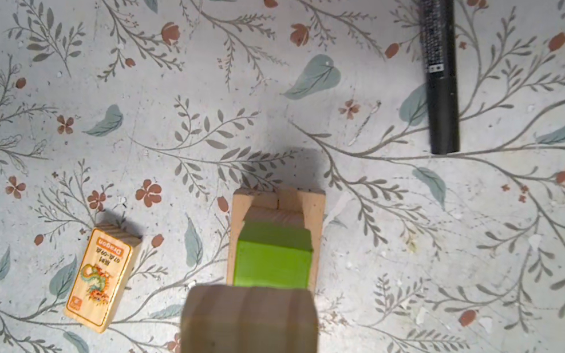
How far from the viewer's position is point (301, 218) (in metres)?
0.194

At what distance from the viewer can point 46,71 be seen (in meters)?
0.231

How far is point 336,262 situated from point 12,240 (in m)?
0.216

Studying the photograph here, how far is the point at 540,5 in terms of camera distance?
21.4 cm

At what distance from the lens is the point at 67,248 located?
246mm

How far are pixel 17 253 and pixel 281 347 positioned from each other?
24.8 cm

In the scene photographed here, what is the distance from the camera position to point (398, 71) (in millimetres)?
222

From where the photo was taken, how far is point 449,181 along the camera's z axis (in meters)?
0.229

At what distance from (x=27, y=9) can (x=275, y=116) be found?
16.9 centimetres

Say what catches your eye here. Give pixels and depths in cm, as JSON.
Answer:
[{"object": "plain wooden block", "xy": [248, 340], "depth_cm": 7.9}, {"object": "green block", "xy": [272, 261], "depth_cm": 14.9}]

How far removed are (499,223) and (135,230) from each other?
0.218 meters

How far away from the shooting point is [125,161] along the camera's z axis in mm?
237

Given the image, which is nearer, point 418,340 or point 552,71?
point 552,71

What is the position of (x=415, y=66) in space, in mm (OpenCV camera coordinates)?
(74, -58, 221)

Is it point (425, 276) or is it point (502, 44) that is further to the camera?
point (425, 276)

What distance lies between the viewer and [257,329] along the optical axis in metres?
0.079

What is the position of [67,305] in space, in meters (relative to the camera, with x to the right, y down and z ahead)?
(-0.138, 0.077, 0.237)
